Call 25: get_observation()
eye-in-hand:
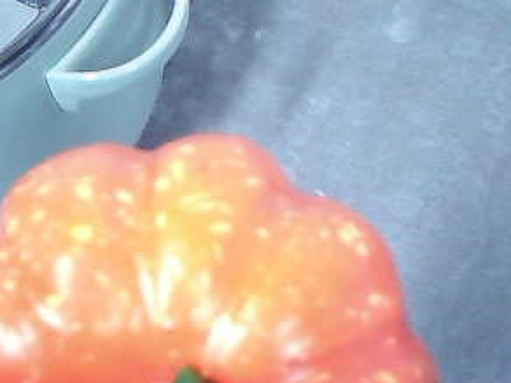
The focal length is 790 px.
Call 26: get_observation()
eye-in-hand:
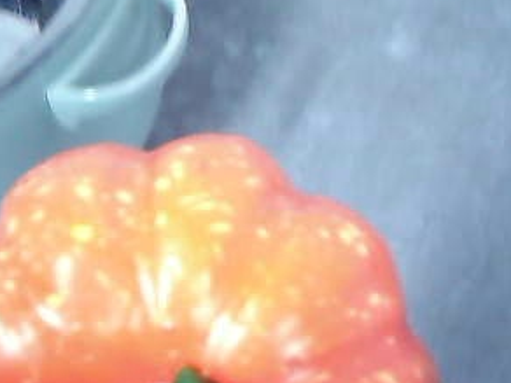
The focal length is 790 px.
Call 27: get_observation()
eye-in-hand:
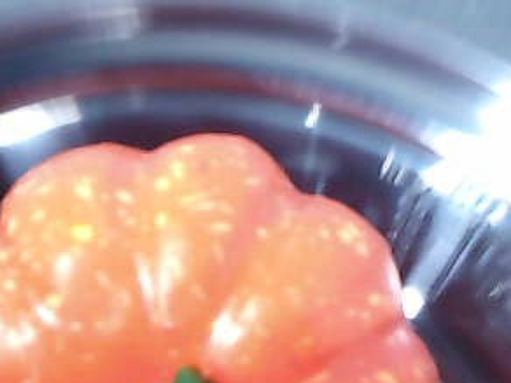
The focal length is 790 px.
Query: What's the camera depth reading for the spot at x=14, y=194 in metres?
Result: About 0.110 metres
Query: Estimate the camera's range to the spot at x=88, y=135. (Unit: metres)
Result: About 0.184 metres
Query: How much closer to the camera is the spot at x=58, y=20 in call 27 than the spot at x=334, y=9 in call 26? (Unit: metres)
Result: 0.301 metres
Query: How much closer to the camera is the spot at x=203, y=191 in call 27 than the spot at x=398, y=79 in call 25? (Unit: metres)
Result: 0.341 metres
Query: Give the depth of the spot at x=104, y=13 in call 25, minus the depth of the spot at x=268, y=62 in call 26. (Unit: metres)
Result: -0.143 metres
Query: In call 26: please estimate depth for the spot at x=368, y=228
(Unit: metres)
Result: About 0.108 metres
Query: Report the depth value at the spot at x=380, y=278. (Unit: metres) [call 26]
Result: About 0.103 metres
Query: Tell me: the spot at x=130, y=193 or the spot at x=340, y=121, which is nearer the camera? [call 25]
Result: The spot at x=130, y=193
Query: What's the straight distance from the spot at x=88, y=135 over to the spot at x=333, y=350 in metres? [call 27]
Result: About 0.101 metres
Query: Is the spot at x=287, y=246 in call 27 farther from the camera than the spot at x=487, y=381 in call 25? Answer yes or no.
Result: No
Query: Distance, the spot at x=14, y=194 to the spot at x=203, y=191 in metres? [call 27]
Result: About 0.027 metres
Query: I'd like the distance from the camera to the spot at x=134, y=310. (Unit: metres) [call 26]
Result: About 0.093 metres
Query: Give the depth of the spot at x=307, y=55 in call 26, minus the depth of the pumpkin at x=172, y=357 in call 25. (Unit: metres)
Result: 0.373 metres
